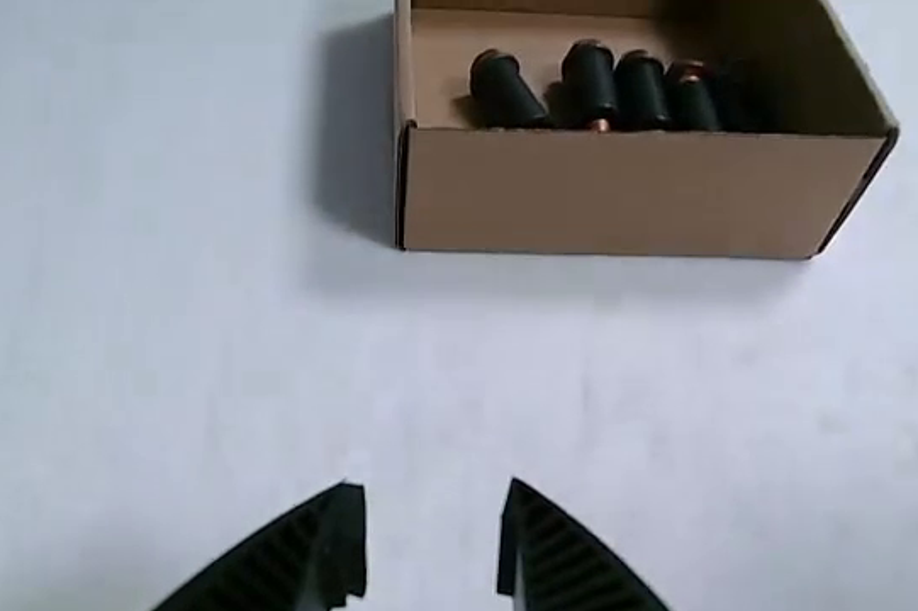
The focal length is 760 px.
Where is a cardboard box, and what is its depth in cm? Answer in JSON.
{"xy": [523, 192], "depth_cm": 24.8}
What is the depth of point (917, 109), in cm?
35.5
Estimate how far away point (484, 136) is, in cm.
22.9
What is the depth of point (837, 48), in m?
0.270
